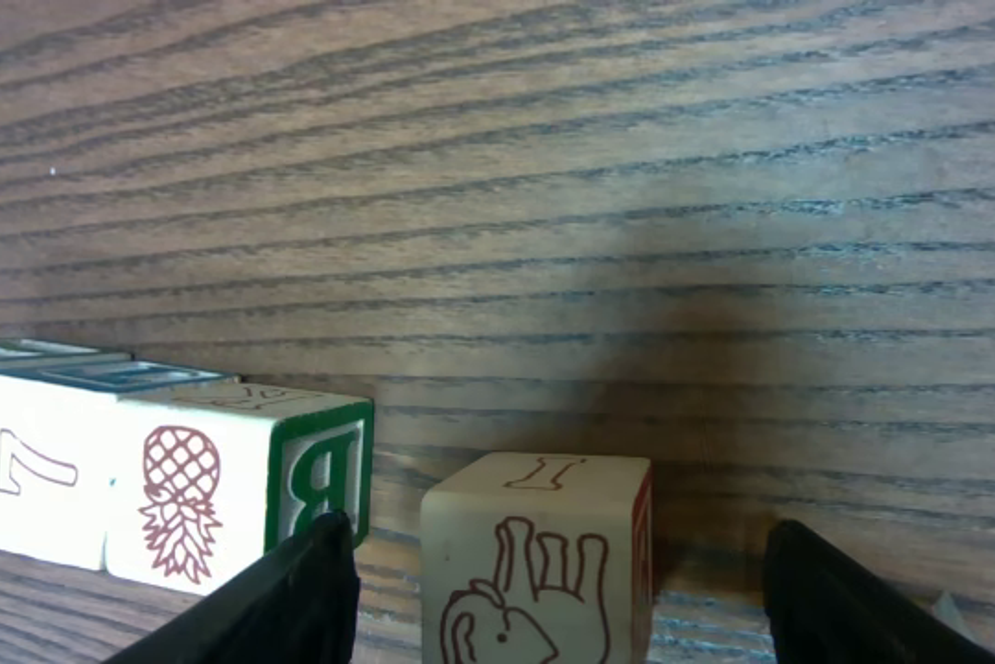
In which direction and by how much should the end effector translate sideways to align with the end cube seen at <537, 554>, in m?
0.005 m to the left
The pineapple cube seen at <185, 491>, left of the hand or right of it?
(A) left (B) right
A
What's the depth to the end cube seen at <537, 554>?
(A) 0.132 m (B) 0.081 m
B
